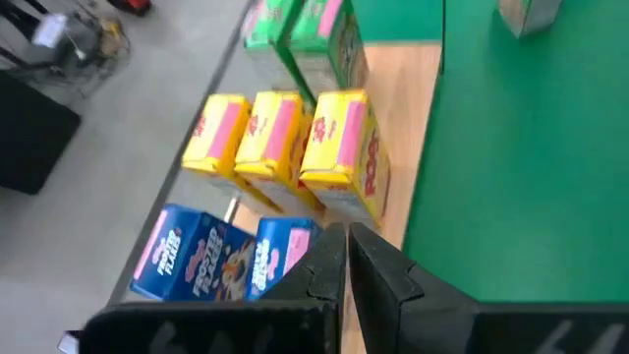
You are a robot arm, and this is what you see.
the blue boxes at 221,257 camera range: 27.5 cm
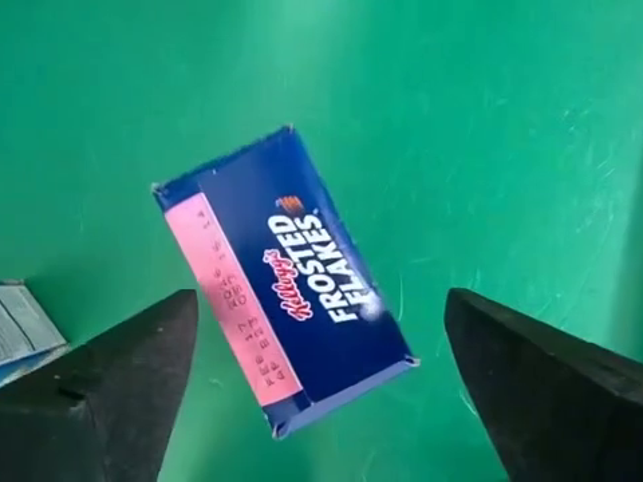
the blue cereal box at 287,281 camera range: 9.5 cm
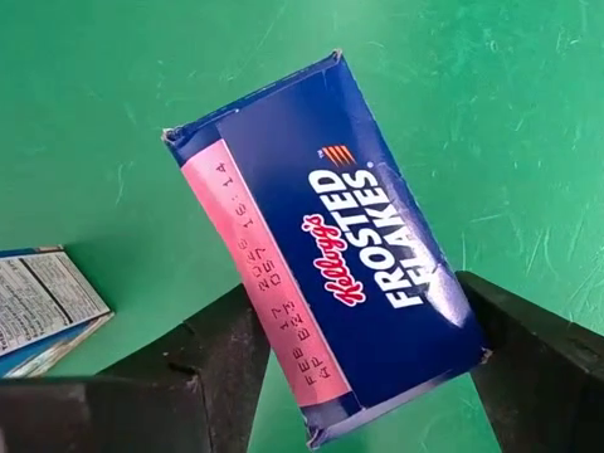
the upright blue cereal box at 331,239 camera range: 8.1 cm
